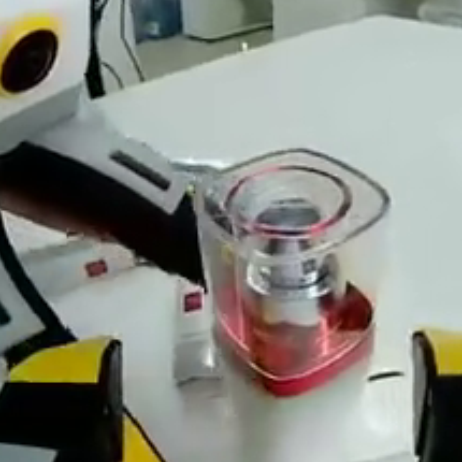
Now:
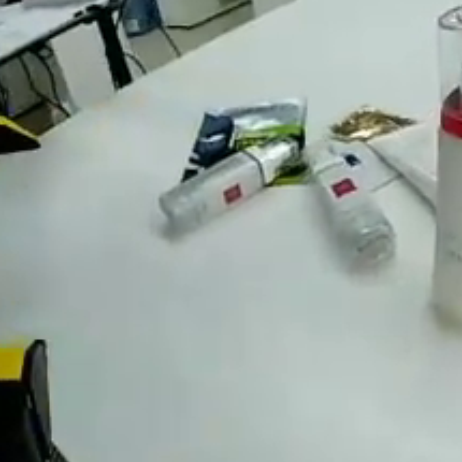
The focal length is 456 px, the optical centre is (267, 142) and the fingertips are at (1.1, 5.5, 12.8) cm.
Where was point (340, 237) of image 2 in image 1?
[178, 357]
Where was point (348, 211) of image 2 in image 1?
[195, 333]
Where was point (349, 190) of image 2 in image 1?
[196, 307]
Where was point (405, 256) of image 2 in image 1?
[230, 412]
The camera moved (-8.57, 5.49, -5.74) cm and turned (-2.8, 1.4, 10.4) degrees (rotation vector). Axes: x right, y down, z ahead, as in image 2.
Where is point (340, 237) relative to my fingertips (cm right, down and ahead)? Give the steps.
In image 1: (178, 357)
Lens distortion: large, but it has little effect on this depth
Without the rotation = (178, 357) rotated by (2.8, -1.4, -10.4) degrees = (206, 344)
Shift in x = 206 - 340 = -134 px
Pixels from centre = 206 - 267 = -61 px
Depth = (focal length * move right - pixels from centre * move ahead) / shift = (456 * (-8.57) - (-61) * (-5.74)) / (-134) = (-3907.92 - 350.14) / (-134) = -4258.06 / (-134) = 31.8 cm
Right of the camera ~ 5.3 cm
Down from the camera ~ 6.8 cm
From the fingertips = (right, down, depth) - fingertips = (5.3, 6.8, 31.8) - (1.1, 5.5, 12.8) = (4.2, 1.3, 19.0) cm
Between the fingers? no
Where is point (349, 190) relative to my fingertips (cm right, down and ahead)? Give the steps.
In image 1: (196, 307)
Lens distortion: large, but it has little effect on this depth
Without the rotation = (196, 307) rotated by (2.8, -1.4, -10.4) degrees = (214, 294)
Shift in x = 214 - 349 = -135 px
Pixels from centre = 214 - 267 = -53 px
Depth = (focal length * move right - pixels from centre * move ahead) / shift = (456 * (-8.57) - (-53) * (-5.74)) / (-135) = (-3907.92 - 304.22) / (-135) = -4212.14 / (-135) = 31.2 cm
Right of the camera = (x - centre x) * depth / focal length = (349 - 267) * 31.2 / 456 = 5.6 cm
Down from the camera = (y - centre y) * depth / focal length = (190 - 142) * 31.2 / 456 = 3.3 cm
From the fingertips = (right, down, depth) - fingertips = (5.6, 3.3, 31.2) - (1.1, 5.5, 12.8) = (4.5, -2.2, 18.4) cm
Between the fingers? no
